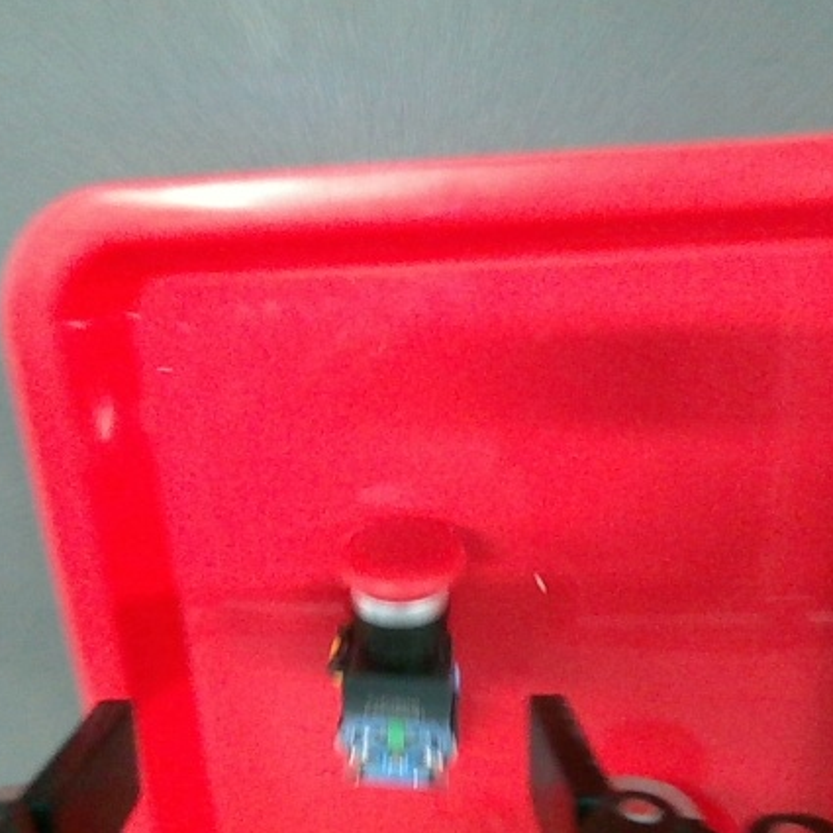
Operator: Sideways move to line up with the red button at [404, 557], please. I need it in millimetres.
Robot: Probably 17mm right.
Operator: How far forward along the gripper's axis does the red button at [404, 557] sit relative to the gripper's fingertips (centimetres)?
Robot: That'd be 6.8cm.
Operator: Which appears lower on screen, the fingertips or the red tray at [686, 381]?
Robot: In the picture, the fingertips appear lower than the red tray at [686, 381].
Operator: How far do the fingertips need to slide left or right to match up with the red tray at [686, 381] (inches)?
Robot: 3.8in right, roughly.
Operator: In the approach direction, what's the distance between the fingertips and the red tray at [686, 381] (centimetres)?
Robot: The red tray at [686, 381]: 5.6cm.
